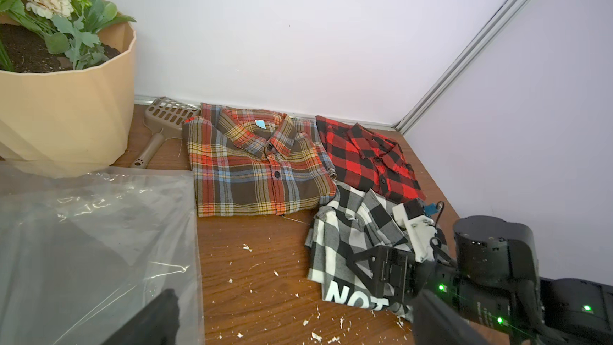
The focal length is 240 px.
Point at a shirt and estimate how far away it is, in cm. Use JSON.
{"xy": [260, 169], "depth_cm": 43.1}
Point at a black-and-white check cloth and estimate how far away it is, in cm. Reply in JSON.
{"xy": [355, 224], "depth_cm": 46.3}
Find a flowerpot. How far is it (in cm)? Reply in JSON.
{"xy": [55, 120], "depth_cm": 26.2}
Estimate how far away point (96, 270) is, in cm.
29.2
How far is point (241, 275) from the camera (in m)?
0.352
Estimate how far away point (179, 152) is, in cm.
43.4
